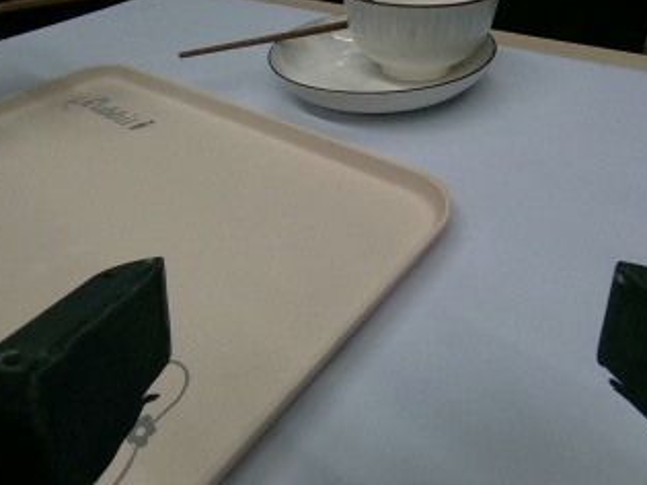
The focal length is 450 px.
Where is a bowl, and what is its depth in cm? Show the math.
Location: (422, 29)
Endpoints: (354, 36), (483, 36)
Apparent span = 483 - 354 = 129 px
Real span ≈ 9.4 cm
Depth = focal length * real span / apparent span = 450 * 9.4 / 129 = 32.8 cm
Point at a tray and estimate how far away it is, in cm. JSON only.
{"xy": [159, 185], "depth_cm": 28.4}
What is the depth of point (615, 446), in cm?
15.5
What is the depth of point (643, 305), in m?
0.079
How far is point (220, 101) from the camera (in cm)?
34.2
